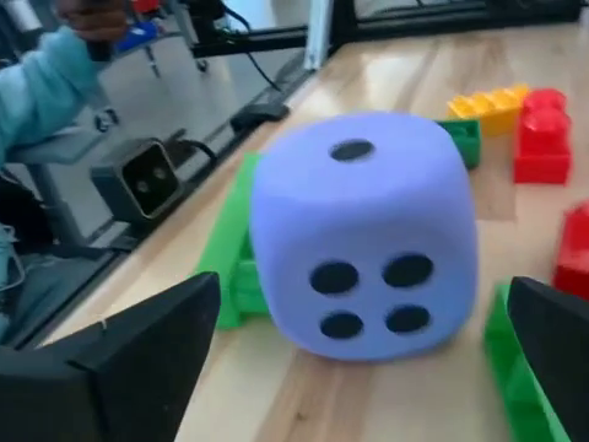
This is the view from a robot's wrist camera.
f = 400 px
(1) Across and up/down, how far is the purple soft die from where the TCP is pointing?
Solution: 0.1 cm to the left, 0.7 cm up
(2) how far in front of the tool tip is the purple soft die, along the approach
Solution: about 2.3 cm
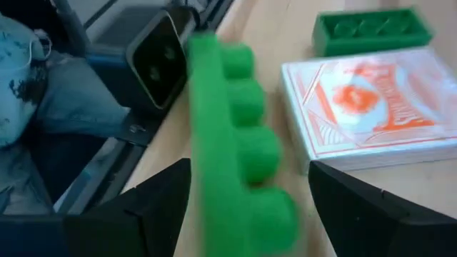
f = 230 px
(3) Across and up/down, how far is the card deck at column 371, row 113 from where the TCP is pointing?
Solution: 6.4 cm to the right, 2.1 cm up
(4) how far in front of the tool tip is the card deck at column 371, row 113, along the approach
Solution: about 2.0 cm
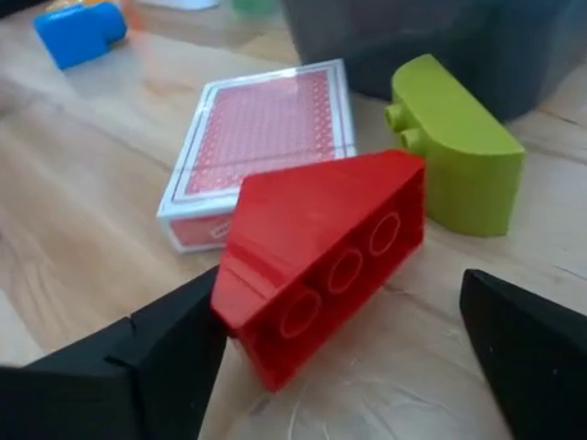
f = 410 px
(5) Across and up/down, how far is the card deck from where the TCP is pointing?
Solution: 2.7 cm to the left, 2.9 cm up
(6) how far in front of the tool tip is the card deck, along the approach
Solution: about 3.9 cm
